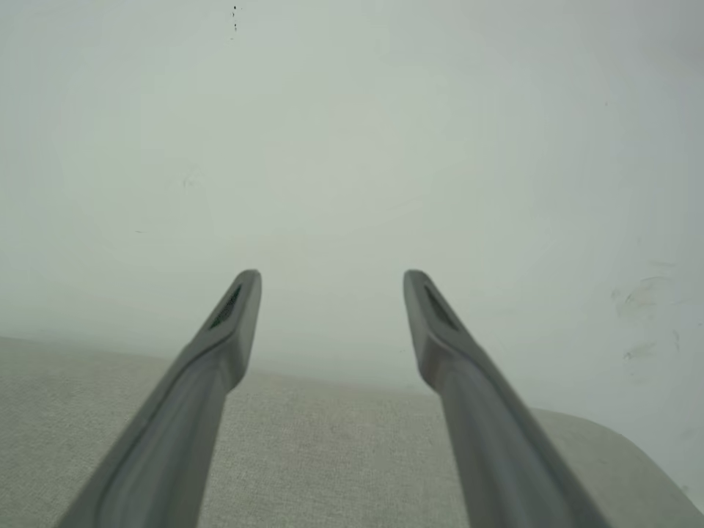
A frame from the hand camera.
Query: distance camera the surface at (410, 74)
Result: The camera is 53cm from the surface at (410, 74).
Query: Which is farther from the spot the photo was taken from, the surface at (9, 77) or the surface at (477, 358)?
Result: The surface at (9, 77) is more distant.
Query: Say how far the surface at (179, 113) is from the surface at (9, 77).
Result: 36cm or so.
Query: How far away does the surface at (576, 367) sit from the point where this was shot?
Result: Roughly 61cm.
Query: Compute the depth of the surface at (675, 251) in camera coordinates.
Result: 55cm or so.
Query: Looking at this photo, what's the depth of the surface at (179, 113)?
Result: Around 58cm.
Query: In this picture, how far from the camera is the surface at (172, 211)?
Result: I'd say 62cm.
